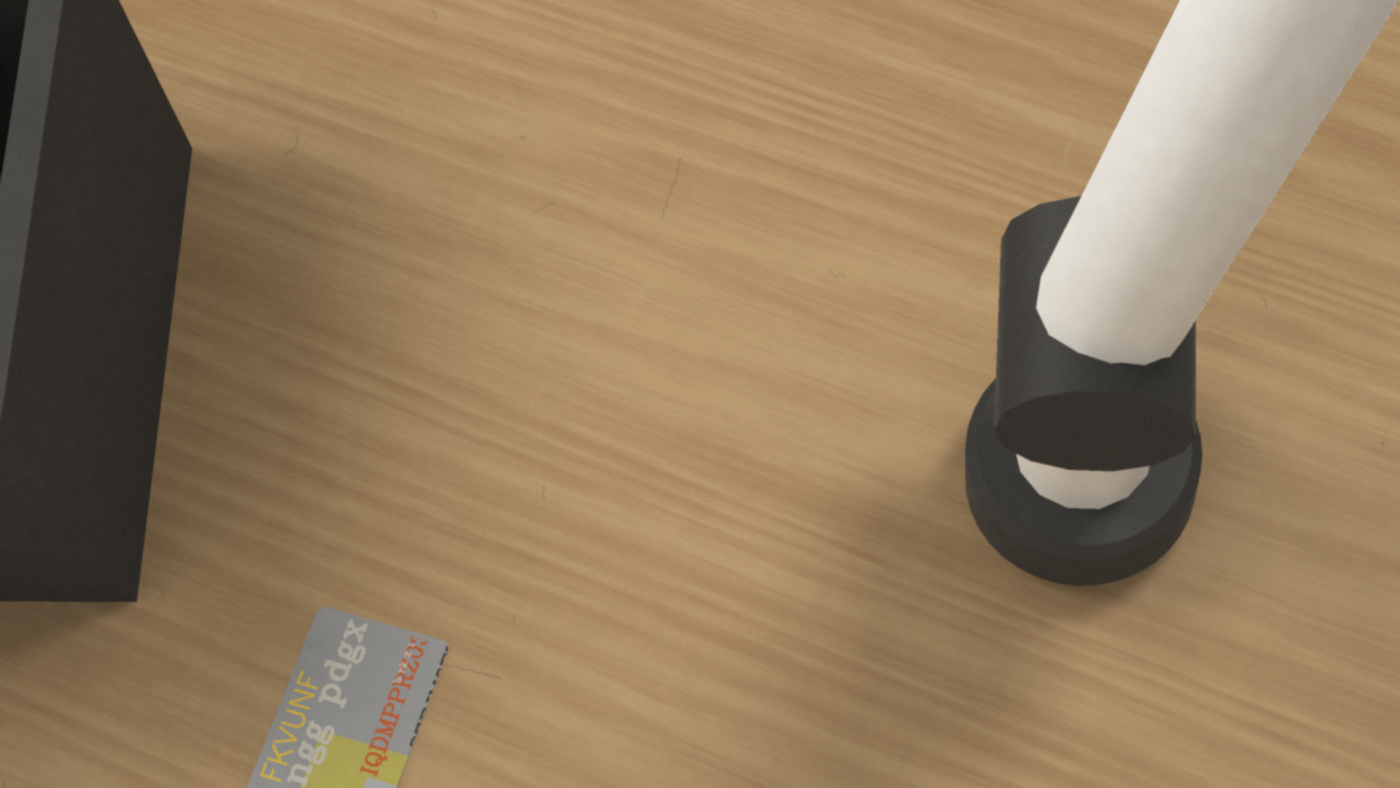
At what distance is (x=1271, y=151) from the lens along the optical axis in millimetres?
768

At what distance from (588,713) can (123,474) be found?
19.8 centimetres

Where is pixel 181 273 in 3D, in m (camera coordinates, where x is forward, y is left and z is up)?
(1.122, 0.210, 0.049)

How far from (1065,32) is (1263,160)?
0.37 meters

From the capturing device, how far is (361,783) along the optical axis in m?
1.02

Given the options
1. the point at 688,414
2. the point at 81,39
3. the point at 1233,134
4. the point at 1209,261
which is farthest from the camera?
the point at 688,414

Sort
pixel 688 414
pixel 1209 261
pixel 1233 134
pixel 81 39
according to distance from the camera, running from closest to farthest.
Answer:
pixel 1233 134, pixel 1209 261, pixel 81 39, pixel 688 414

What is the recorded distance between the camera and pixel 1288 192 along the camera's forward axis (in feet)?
3.60

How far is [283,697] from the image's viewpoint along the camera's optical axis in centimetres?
104.2

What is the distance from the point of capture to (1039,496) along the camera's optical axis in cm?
101.4

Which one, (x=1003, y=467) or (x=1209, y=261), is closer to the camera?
(x=1209, y=261)

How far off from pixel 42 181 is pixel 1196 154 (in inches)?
16.03

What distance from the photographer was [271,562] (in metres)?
1.07

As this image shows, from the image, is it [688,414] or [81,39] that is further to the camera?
[688,414]

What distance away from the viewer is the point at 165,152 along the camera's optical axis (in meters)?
1.11

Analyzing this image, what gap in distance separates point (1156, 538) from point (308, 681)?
0.32 meters

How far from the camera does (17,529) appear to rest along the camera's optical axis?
39.28 inches

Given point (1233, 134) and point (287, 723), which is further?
point (287, 723)

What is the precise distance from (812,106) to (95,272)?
301mm

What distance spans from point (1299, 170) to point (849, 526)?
0.23 meters

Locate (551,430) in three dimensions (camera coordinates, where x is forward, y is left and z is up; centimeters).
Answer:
(108.0, 5.8, -1.4)

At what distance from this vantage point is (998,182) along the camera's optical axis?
110.9 cm

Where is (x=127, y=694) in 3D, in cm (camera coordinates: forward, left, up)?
(104.8, 21.7, -11.4)
